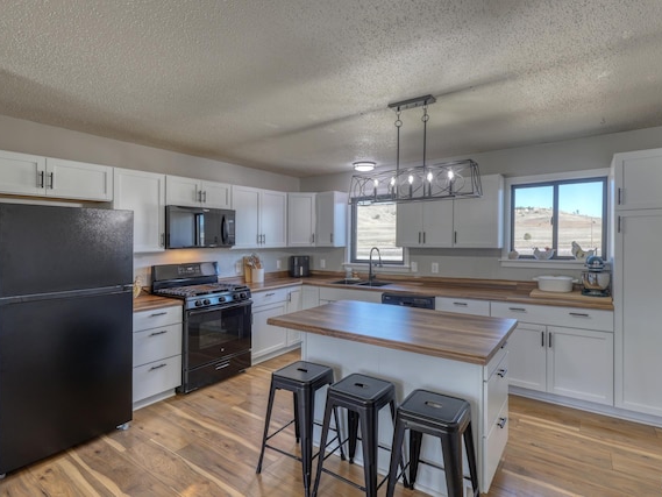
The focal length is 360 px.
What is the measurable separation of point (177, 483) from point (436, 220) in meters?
3.33

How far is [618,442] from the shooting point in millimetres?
2482

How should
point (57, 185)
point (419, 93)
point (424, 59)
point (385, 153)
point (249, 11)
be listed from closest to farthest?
point (249, 11)
point (424, 59)
point (419, 93)
point (57, 185)
point (385, 153)

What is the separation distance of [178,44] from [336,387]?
6.45 feet

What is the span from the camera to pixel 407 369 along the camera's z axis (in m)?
2.06

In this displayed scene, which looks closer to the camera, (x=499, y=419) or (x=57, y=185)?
(x=499, y=419)

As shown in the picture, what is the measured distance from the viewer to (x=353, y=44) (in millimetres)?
1812

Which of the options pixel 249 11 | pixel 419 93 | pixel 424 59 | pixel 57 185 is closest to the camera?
pixel 249 11

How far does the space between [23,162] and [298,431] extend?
110 inches

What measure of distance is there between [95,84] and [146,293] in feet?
6.64

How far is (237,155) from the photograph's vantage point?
165 inches

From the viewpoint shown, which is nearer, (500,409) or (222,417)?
(500,409)

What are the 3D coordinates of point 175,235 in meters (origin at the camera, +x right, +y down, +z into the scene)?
(-1.53, -0.13, 3.58)

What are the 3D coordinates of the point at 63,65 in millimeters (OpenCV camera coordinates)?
(-1496, -1023, 2056)

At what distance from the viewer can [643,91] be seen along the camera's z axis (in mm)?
2323

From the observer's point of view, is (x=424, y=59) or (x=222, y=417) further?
(x=222, y=417)

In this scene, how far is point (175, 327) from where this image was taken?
3.26m

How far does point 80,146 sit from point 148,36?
2.05 metres

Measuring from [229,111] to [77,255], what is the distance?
1469 millimetres

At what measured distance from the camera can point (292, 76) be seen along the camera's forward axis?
2167 millimetres

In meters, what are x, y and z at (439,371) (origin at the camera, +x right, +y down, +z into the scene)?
(0.59, 0.67, 1.95)

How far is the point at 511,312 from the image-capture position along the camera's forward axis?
10.7ft

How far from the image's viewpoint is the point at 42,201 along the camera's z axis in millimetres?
3072
